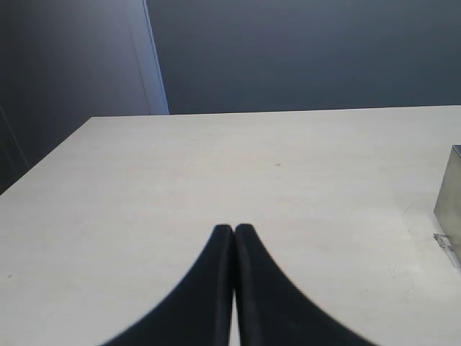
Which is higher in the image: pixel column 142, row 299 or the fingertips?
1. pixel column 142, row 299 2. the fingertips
2.
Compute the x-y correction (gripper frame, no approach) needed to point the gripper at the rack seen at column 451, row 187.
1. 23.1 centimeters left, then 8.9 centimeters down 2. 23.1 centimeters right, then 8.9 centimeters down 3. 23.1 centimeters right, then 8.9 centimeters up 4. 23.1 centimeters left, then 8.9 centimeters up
2.
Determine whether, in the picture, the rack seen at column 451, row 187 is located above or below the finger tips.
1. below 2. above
2.
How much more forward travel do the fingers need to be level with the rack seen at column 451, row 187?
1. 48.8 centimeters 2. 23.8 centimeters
2.
